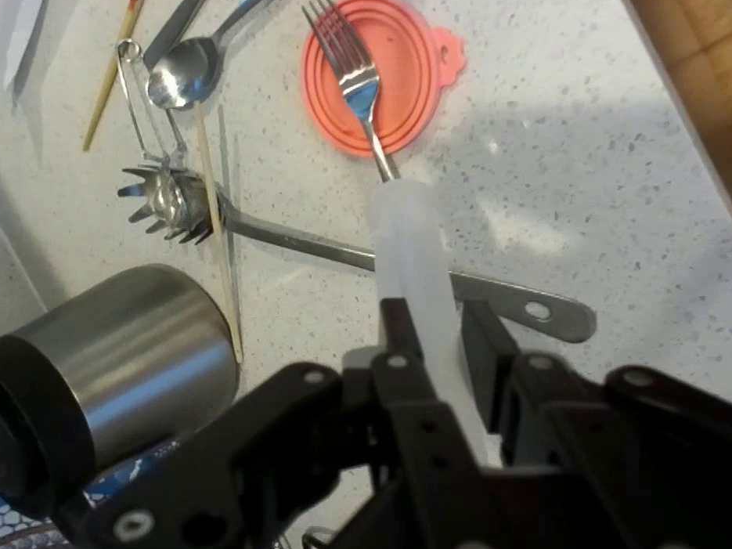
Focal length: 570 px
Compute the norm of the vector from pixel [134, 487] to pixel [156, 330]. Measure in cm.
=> 37.7
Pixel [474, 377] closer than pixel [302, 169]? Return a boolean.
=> true
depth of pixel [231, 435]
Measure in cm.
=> 10.0
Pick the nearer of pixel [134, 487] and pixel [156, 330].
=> pixel [134, 487]
